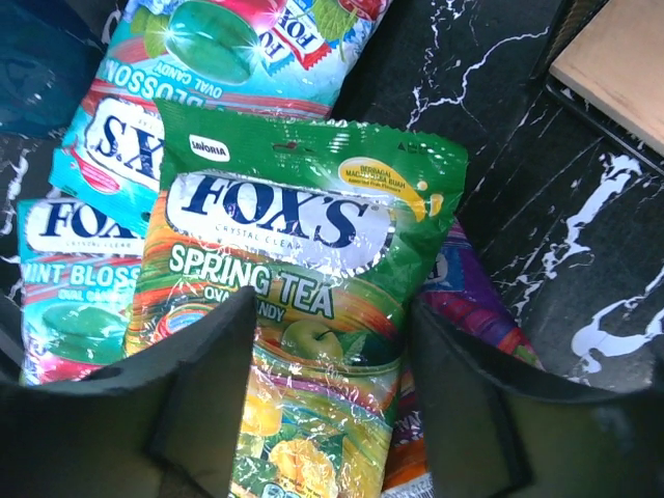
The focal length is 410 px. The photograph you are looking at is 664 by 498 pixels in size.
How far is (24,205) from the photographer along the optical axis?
22.2 centimetres

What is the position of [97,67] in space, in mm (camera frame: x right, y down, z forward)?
(-123, -96, 207)

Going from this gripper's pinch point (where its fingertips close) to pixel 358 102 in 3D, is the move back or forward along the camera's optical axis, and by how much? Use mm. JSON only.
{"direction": "forward", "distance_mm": 42}

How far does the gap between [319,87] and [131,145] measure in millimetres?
94

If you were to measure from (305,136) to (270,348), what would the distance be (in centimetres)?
6.8

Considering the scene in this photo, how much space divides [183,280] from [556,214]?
0.496 feet

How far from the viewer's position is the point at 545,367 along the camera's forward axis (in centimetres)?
16.9

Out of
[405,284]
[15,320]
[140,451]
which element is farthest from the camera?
[15,320]

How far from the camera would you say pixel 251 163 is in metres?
0.14

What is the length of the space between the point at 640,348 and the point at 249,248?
0.511ft

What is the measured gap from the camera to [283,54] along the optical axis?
16.8 centimetres

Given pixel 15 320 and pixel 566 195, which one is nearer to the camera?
pixel 566 195

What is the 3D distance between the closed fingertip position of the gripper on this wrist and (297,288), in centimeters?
2.6

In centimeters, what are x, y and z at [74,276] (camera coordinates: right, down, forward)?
(-13.3, 1.2, 20.4)

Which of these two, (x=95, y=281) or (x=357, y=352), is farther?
(x=95, y=281)

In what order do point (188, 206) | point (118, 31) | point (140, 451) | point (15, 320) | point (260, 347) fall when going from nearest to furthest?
point (140, 451) < point (260, 347) < point (188, 206) < point (118, 31) < point (15, 320)

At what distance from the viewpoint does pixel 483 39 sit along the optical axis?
6.86 inches

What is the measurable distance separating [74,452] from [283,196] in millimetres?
105

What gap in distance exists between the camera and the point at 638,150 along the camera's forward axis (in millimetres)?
157

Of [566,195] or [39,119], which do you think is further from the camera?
[39,119]

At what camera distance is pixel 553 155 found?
0.548 feet

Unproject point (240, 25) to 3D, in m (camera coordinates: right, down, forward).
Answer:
(-0.041, -0.098, 0.173)

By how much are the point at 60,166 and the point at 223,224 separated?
0.13 meters

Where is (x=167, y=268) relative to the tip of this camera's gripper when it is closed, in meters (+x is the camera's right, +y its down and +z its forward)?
(-0.062, -0.014, 0.004)

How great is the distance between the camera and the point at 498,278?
0.17 meters

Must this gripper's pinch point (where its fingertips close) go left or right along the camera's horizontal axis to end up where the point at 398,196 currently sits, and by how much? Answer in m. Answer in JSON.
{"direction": "right", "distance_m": 0.021}

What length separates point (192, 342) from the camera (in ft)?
0.30
